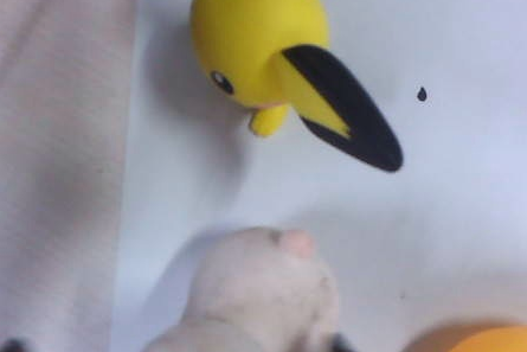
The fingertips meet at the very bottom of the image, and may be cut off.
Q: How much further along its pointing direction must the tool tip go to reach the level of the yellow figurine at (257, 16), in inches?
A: 1.4 inches
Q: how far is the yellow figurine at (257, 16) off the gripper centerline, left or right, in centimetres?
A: right: 1.3 centimetres
